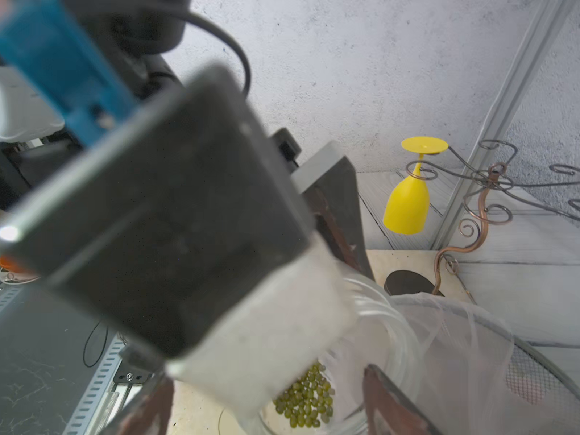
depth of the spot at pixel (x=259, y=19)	46.3 cm
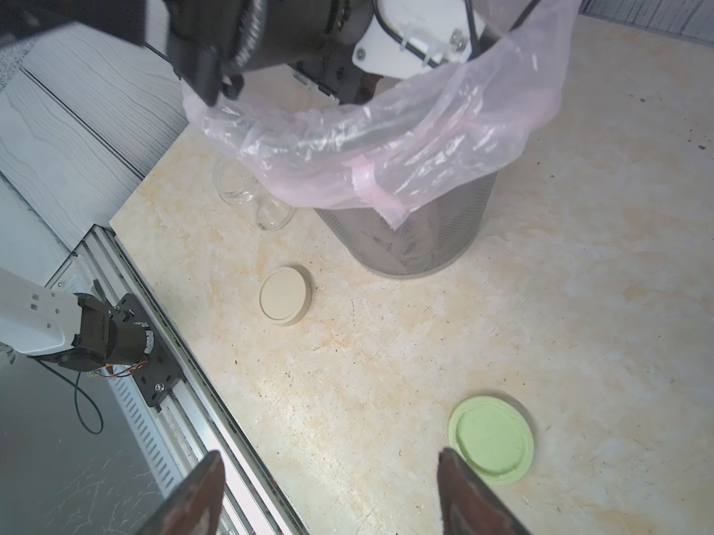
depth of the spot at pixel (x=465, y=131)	14.6 cm
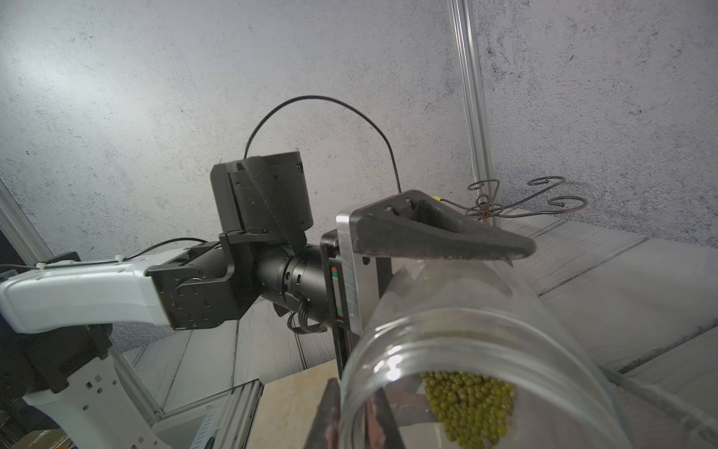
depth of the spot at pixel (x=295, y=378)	65.2 cm
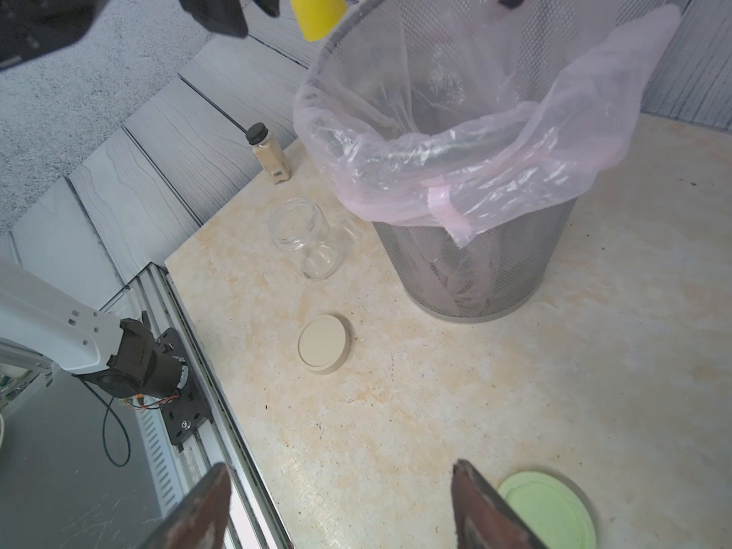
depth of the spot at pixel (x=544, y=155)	16.3 cm
